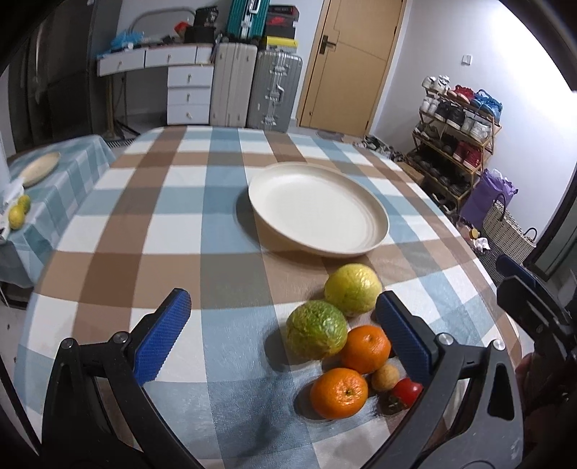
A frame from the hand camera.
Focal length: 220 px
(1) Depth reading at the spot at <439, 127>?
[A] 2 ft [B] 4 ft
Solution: B
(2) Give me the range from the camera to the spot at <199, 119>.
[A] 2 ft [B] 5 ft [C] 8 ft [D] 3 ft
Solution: B
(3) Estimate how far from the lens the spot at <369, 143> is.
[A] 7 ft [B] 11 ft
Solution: A
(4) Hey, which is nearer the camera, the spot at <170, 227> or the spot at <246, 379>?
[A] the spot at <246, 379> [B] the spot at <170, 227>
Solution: A
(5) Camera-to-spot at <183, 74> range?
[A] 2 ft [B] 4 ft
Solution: B
